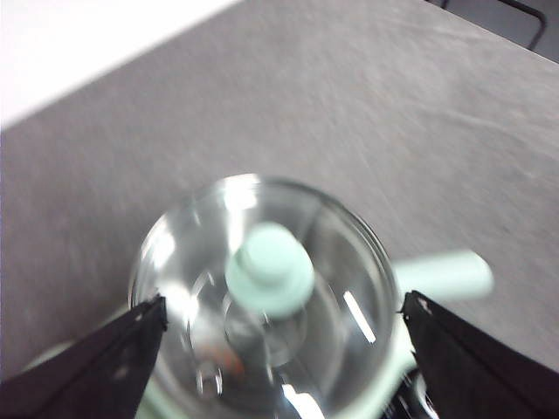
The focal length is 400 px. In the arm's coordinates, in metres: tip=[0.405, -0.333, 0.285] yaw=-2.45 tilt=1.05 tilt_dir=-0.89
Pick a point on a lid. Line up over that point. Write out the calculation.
Lid: at (272, 277)
Spot straight below the gripper: (283, 400)
Offset right in the image ≈ -0.007 m
Offset up in the image ≈ 0.048 m
Image right, in the arm's axes = (cos(yaw), sin(yaw)) = (cos(-2.45), sin(-2.45)) = (-0.770, -0.638)
Image up, in the arm's axes = (-sin(yaw), cos(yaw)) = (0.638, -0.770)
Move = offset right × image right + offset up × image up = -0.007 × (-0.770, -0.638) + 0.048 × (0.638, -0.770) = (0.036, -0.032) m
Goal = tip + move = (0.405, -0.333) + (0.036, -0.032) = (0.441, -0.365) m
Length of the move = √(0.036² + (-0.032)²) = 0.048 m
Lined up before moving (within 0.02 m)? 0.048 ≥ 0.02, so no
